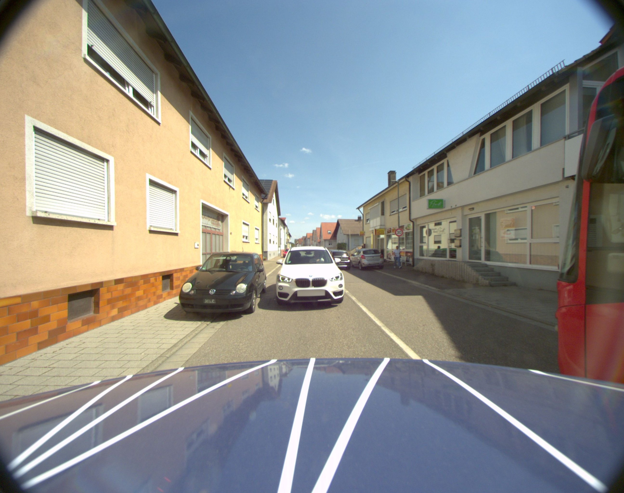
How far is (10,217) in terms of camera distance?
2944 millimetres

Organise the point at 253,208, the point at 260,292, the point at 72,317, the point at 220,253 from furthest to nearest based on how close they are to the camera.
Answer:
1. the point at 253,208
2. the point at 220,253
3. the point at 260,292
4. the point at 72,317

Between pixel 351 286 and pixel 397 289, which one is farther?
pixel 351 286

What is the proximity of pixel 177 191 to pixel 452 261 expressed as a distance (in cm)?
1497

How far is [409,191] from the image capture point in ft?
54.2

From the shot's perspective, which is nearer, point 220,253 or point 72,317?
point 72,317

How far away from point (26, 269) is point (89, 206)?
1481 millimetres

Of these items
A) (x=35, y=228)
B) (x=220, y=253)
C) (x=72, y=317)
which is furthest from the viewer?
(x=220, y=253)

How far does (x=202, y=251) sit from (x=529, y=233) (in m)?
12.7

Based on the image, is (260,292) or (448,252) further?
(448,252)

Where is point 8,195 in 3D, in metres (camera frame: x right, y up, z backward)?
(-4.07, 0.72, -2.93)

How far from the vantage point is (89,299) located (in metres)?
4.04

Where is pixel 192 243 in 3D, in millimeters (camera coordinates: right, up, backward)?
(-4333, 209, -7846)

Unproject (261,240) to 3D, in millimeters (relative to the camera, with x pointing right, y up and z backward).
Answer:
(-5101, 793, -21566)

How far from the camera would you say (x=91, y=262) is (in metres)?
4.08

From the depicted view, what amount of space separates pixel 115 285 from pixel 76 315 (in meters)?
0.84

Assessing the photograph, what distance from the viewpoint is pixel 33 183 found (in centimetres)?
324

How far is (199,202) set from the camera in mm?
8392

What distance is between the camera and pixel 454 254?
38.9ft

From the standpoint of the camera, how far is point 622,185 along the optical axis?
1492mm

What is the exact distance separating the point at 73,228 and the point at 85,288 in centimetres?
111

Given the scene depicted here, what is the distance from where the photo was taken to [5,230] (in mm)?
2880

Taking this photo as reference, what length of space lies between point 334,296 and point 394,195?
626 inches
